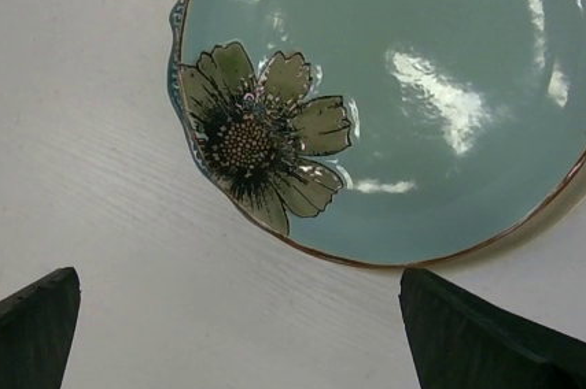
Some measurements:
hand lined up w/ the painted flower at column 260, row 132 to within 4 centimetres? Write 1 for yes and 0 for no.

0

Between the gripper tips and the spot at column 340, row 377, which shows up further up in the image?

the gripper tips

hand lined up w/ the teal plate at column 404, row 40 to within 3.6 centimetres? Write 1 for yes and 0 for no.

0

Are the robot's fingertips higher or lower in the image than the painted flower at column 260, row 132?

lower

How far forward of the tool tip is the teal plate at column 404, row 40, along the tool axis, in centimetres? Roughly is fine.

14 centimetres

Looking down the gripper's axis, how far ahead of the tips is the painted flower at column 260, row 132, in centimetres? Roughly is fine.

12 centimetres

